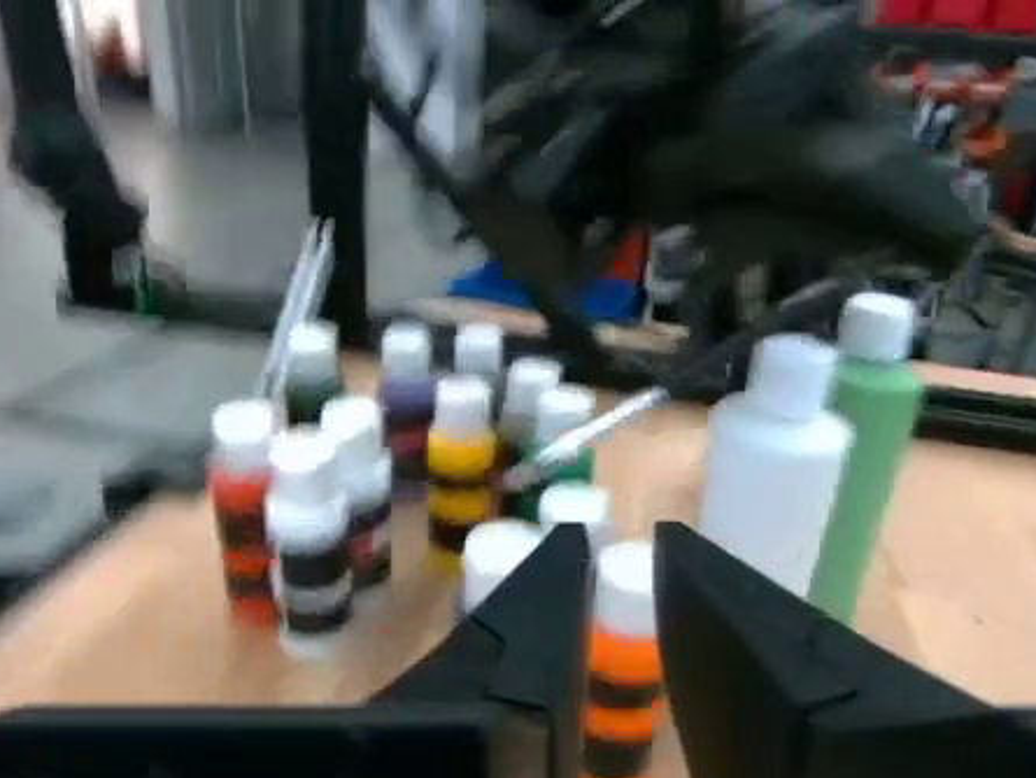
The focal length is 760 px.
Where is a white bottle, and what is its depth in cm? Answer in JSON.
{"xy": [781, 441], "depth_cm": 25.7}
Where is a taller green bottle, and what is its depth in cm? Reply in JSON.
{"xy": [878, 385], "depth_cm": 30.9}
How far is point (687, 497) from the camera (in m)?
0.485
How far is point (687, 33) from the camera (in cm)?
21.6
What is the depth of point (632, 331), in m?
0.773
